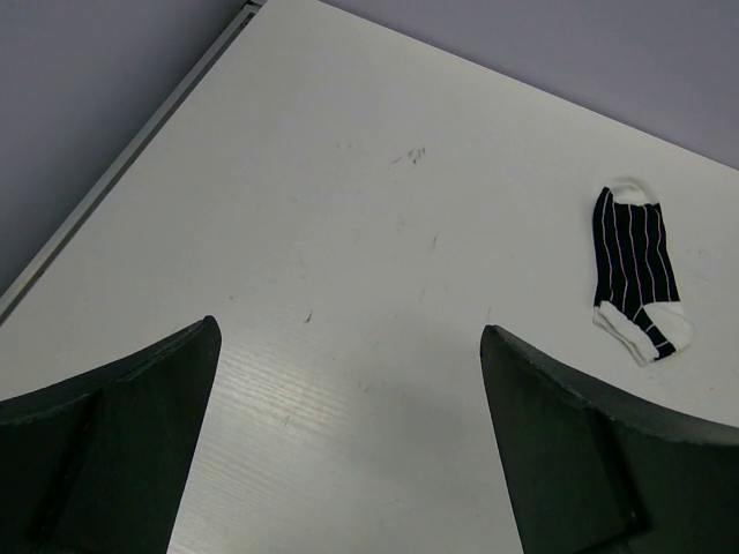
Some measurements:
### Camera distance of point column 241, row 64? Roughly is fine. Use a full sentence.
The camera's distance to point column 241, row 64 comes out to 505 mm.

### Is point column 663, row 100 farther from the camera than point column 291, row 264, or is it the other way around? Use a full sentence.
Of point column 663, row 100 and point column 291, row 264, the more distant from the viewpoint is point column 663, row 100.

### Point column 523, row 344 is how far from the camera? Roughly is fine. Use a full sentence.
Measured from the camera, point column 523, row 344 is 123 mm away.

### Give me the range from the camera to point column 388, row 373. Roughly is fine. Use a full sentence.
In this image, the depth of point column 388, row 373 is roughly 385 mm.

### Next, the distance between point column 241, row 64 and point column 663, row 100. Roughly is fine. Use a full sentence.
The Euclidean distance from point column 241, row 64 to point column 663, row 100 measures 482 mm.

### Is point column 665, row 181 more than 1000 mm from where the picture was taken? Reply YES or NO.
NO

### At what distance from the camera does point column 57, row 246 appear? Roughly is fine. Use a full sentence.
In this image, the depth of point column 57, row 246 is roughly 399 mm.

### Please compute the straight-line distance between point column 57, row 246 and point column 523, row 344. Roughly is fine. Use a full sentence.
From point column 57, row 246 to point column 523, row 344 it is 425 mm.

